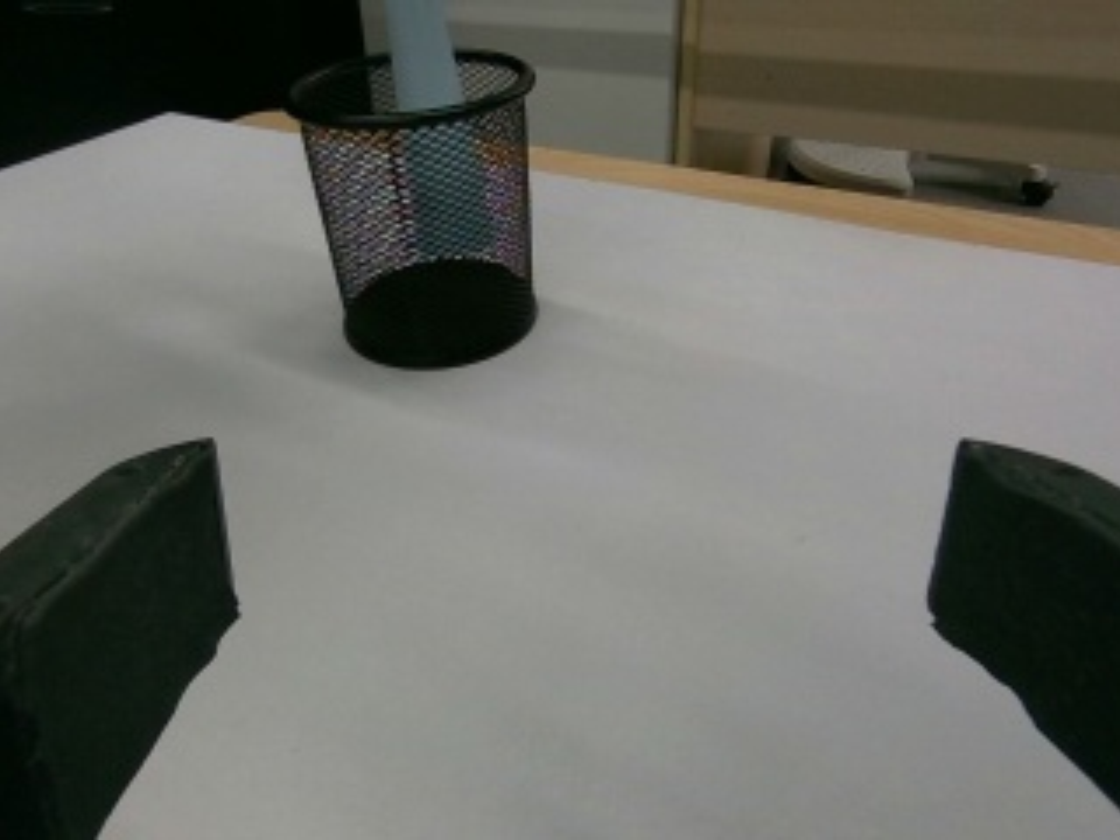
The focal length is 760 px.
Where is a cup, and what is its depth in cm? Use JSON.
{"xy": [414, 169], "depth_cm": 25.1}
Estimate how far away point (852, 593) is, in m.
0.20
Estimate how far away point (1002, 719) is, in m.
0.17
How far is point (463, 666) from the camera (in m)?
0.19
